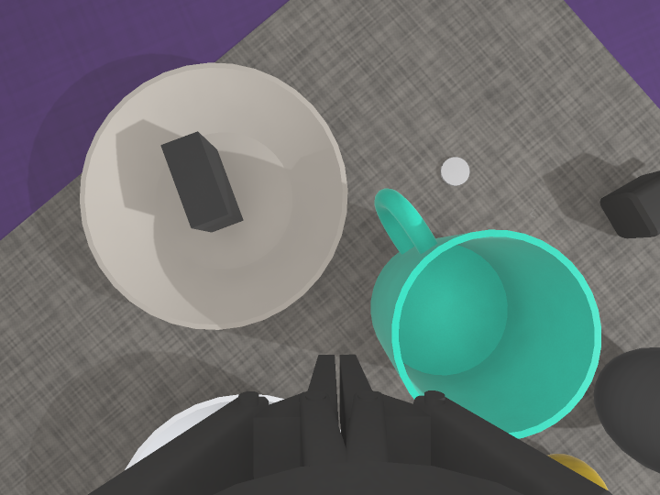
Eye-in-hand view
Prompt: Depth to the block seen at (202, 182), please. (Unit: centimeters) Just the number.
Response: 19.6

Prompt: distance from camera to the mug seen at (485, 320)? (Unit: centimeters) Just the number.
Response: 22.9

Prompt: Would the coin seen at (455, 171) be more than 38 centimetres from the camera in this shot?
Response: No.

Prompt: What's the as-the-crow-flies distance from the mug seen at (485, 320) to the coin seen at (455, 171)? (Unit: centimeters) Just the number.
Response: 9.7

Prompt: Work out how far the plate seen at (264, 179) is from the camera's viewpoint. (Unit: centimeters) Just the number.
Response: 23.1

